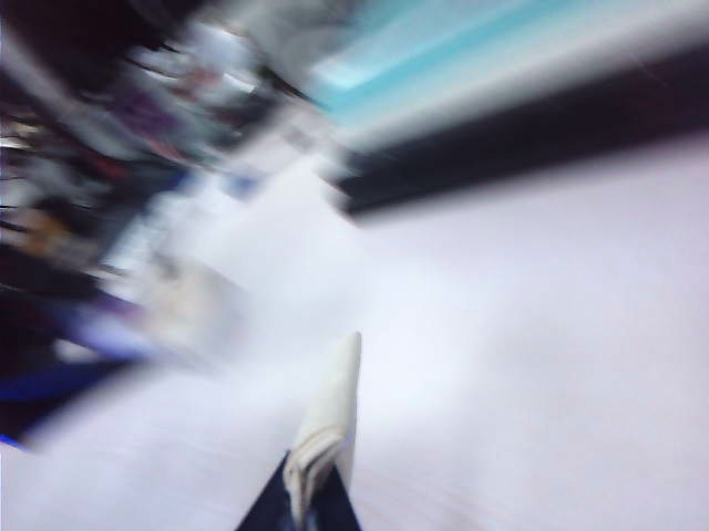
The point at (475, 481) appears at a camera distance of 210 mm.
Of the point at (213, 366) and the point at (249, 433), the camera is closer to the point at (249, 433).
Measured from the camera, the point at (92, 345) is 269 mm away.
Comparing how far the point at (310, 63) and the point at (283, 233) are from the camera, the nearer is the point at (283, 233).
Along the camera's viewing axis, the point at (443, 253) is 316 mm out.
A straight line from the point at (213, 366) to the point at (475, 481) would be 258 mm long.
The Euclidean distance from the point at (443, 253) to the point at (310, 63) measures 428 mm.
